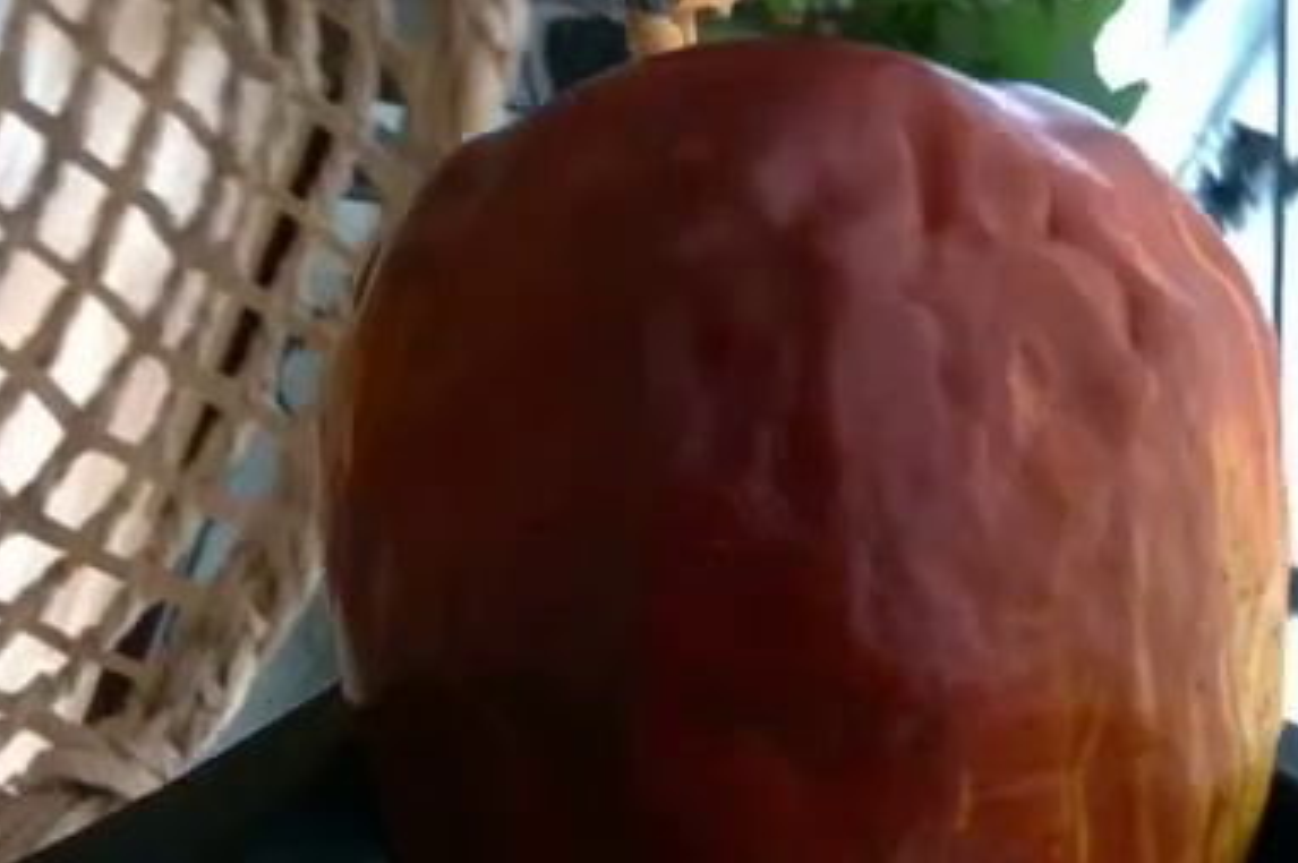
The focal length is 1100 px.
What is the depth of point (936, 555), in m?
0.063
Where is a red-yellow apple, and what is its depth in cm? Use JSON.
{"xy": [800, 572], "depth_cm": 6.2}
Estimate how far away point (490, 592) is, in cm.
6.8
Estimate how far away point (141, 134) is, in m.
0.295
